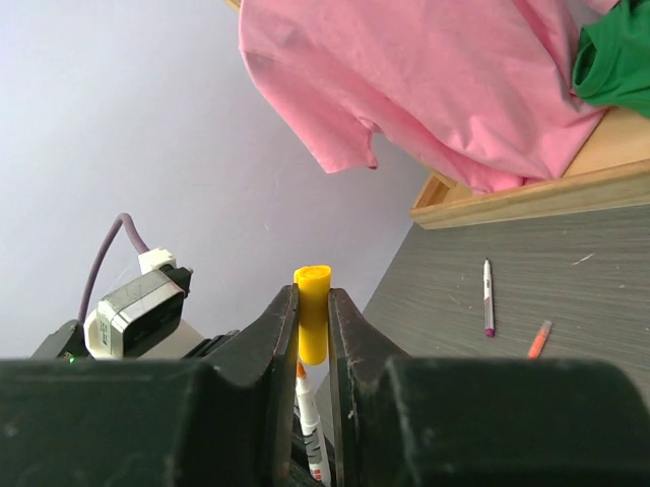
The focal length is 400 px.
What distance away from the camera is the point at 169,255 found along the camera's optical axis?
262mm

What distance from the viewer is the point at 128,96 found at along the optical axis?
722 mm

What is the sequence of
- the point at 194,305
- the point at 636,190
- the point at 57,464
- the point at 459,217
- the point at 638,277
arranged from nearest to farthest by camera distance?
the point at 57,464
the point at 638,277
the point at 636,190
the point at 459,217
the point at 194,305

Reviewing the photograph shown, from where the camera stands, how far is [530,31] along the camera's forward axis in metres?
0.511

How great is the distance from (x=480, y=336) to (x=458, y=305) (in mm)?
77

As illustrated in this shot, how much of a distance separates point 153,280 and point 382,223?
0.713m

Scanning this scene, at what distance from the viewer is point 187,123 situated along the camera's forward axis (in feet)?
2.492

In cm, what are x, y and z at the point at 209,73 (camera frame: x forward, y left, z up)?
(76.8, 21.3, 33.8)

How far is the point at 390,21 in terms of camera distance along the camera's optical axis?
0.501m

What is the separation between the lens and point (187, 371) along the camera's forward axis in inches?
1.46

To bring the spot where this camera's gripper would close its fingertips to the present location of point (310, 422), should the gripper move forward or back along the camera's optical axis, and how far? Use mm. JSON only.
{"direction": "forward", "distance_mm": 45}

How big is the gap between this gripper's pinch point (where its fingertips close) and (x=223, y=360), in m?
0.072

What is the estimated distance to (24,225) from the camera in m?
0.681

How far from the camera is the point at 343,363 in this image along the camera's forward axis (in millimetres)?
78

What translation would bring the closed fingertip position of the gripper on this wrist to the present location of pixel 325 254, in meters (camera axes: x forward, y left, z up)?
(0.708, -0.015, 0.005)

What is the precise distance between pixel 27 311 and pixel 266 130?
54.7 centimetres

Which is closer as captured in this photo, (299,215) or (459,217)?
(459,217)

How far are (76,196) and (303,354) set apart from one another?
0.707 m

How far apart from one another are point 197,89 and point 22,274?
45.5 cm

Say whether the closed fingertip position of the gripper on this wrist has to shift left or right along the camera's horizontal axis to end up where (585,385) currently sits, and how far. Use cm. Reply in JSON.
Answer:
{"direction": "right", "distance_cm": 2.4}

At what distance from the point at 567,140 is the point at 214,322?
0.670 metres

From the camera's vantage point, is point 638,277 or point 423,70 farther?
point 423,70

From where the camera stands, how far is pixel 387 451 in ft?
0.140

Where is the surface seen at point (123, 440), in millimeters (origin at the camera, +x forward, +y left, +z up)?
(30, 15, -15)

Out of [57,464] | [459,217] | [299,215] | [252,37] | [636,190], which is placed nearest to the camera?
[57,464]

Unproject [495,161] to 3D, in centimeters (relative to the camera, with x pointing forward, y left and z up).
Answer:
(55.5, -24.5, 12.1)

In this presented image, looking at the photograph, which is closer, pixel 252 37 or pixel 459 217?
pixel 252 37
